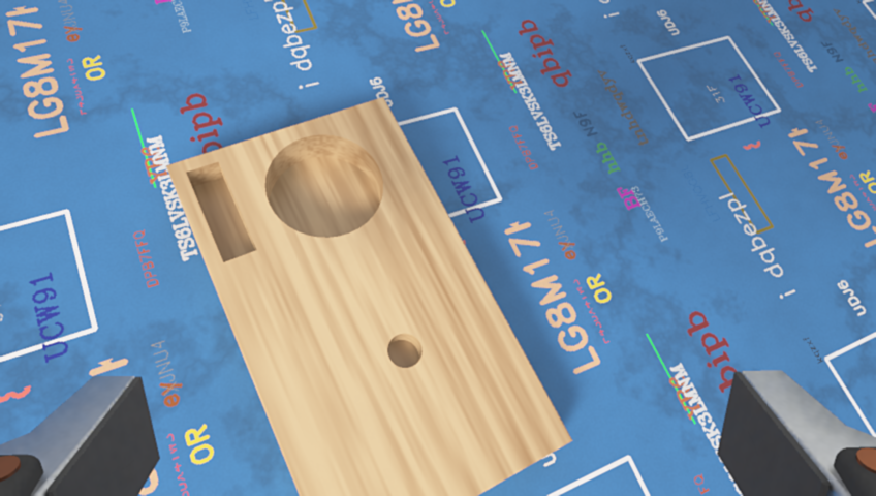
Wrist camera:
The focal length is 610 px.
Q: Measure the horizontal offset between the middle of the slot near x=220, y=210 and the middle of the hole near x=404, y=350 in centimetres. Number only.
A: 7.7
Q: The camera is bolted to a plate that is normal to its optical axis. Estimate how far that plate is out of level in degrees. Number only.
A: 25
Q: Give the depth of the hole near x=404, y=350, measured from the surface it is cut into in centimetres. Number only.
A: 0.8
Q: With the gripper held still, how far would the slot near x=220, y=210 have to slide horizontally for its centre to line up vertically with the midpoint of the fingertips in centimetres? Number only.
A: 9.7
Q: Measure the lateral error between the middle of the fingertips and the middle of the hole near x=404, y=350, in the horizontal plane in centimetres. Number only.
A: 3.3
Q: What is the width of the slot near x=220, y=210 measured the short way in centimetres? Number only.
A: 1.1
